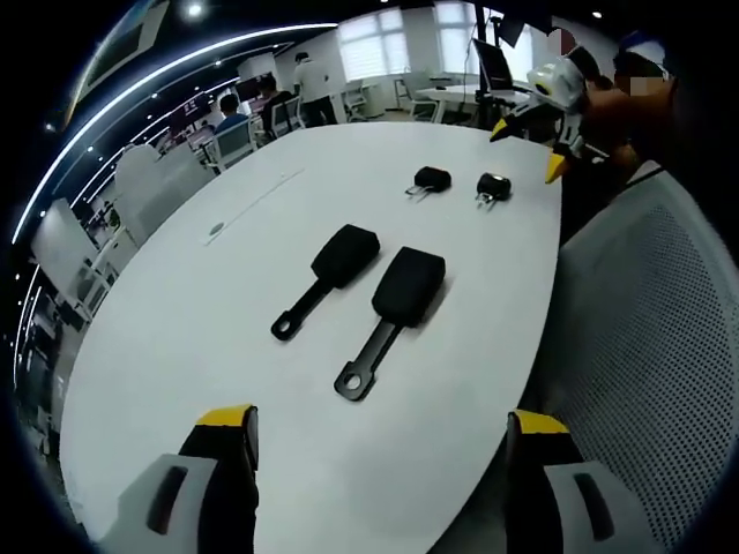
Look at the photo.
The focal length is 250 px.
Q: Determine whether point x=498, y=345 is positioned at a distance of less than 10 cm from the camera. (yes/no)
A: No.
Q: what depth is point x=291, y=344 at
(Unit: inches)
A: 9.0 in.
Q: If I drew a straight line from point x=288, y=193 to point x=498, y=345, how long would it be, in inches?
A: 17.1 in.
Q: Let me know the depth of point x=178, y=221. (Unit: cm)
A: 51.2 cm.
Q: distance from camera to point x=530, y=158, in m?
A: 0.409 m.
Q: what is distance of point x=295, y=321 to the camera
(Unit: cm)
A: 23.9 cm.
